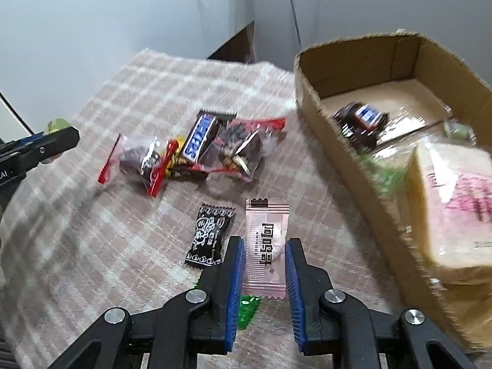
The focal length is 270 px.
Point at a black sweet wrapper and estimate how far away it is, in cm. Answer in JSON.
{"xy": [210, 235], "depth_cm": 19.0}
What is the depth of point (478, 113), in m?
0.192
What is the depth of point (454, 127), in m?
0.207
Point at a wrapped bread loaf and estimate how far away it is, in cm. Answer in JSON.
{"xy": [466, 207], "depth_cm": 13.4}
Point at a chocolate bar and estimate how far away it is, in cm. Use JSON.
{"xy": [363, 122], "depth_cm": 17.7}
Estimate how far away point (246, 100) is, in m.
0.278
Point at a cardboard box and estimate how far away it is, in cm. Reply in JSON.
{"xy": [350, 160], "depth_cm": 16.1}
